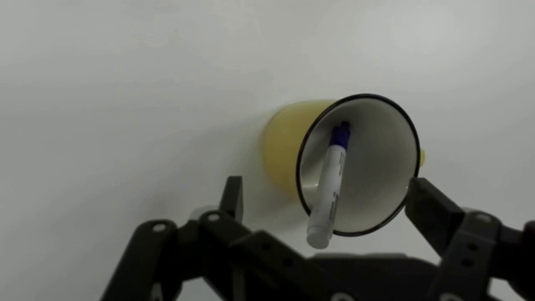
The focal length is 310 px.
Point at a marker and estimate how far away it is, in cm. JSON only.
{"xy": [320, 227], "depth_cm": 17.3}
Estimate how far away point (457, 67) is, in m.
0.316
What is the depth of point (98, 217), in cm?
22.4
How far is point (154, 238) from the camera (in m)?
0.102
